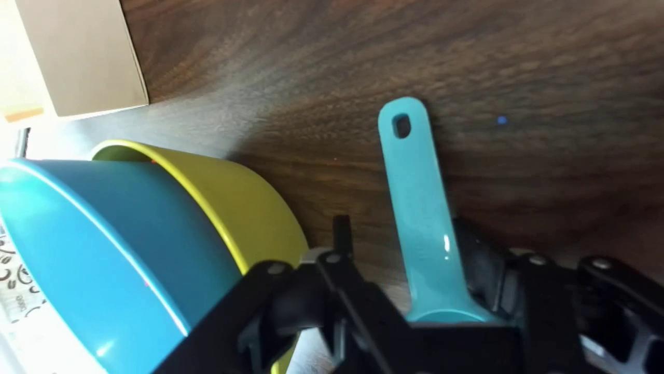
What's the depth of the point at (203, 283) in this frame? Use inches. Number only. 6.2
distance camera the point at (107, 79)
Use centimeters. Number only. 26.6
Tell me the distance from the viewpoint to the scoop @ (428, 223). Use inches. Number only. 5.6
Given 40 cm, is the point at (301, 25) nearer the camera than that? yes
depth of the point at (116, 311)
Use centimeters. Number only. 26.7
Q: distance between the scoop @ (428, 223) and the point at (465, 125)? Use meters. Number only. 0.042
